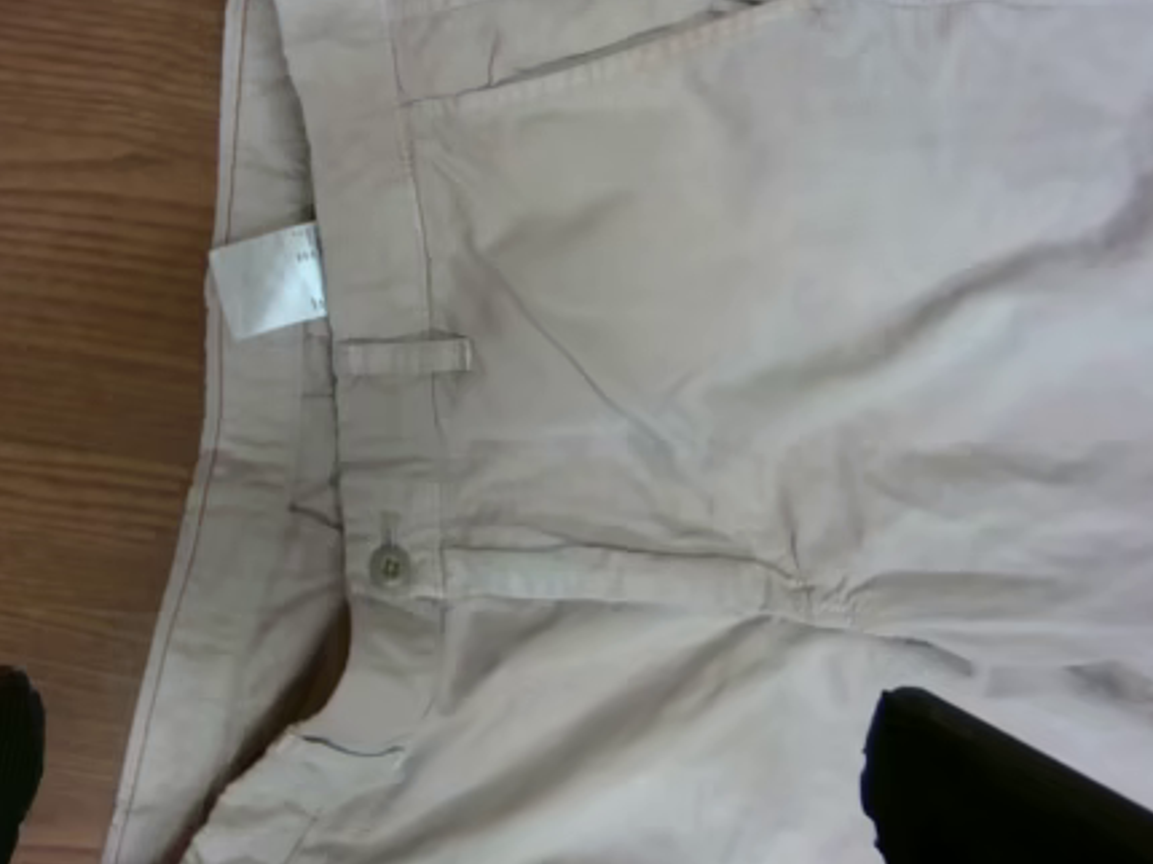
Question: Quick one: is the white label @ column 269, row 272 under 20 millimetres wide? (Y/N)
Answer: N

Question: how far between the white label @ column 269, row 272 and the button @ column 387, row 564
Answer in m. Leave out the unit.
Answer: 0.130

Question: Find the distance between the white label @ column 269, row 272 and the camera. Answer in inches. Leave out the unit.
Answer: 13.8

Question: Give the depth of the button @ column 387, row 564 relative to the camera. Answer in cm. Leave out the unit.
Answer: 36.8

